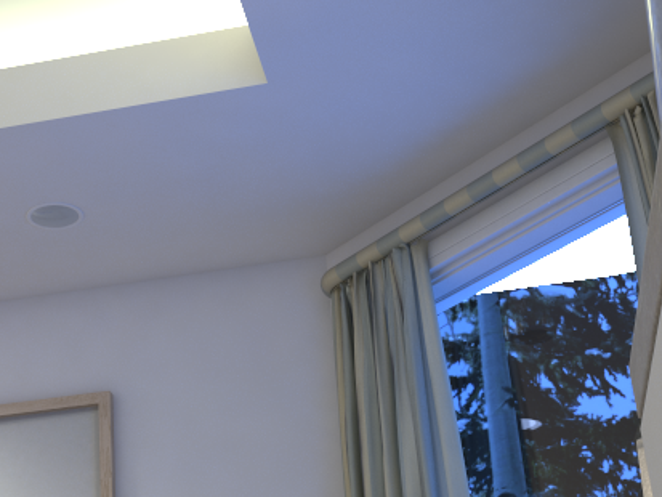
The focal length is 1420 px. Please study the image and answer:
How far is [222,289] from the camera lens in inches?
144

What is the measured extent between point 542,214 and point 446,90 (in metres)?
0.34

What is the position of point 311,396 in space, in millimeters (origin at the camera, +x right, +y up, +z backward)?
(-48, -365, -3501)

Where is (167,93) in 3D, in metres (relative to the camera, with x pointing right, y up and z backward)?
(-0.34, 0.32, -2.94)

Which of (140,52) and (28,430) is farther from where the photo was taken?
(28,430)

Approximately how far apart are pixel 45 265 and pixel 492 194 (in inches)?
45.8

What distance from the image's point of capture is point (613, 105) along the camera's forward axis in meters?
2.89

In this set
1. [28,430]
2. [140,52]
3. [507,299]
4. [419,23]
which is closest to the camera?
[419,23]

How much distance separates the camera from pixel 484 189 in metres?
3.13

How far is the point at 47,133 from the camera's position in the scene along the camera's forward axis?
9.85ft

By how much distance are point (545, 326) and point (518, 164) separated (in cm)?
35

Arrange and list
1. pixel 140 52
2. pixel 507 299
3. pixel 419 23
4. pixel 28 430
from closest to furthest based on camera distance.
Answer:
pixel 419 23, pixel 140 52, pixel 507 299, pixel 28 430

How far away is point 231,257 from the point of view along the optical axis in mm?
3622

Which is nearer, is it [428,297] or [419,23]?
[419,23]

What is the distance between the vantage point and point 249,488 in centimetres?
342

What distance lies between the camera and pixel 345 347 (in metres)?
3.40

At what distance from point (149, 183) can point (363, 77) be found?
0.60 m

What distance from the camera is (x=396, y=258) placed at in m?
3.32

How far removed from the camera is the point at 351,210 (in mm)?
3453

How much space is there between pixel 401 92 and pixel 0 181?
923mm

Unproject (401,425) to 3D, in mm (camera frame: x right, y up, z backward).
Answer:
(155, -393, -3175)

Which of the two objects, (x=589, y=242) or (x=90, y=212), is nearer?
(x=589, y=242)

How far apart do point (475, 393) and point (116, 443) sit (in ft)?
3.01
